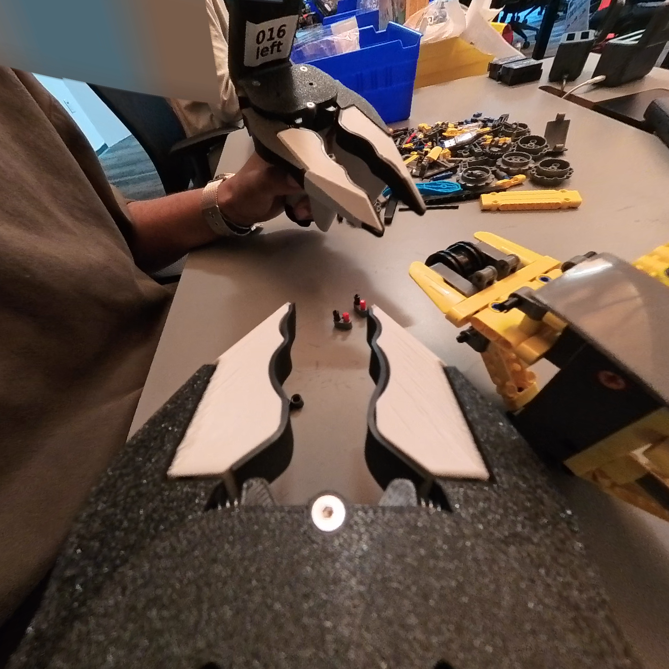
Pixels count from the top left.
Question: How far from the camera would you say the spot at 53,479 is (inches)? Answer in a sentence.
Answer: I'd say 6.8 in.

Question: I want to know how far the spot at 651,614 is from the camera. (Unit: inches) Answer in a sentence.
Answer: The camera is 4.5 in from the spot at 651,614.

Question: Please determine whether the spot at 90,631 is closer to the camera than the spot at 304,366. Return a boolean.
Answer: true

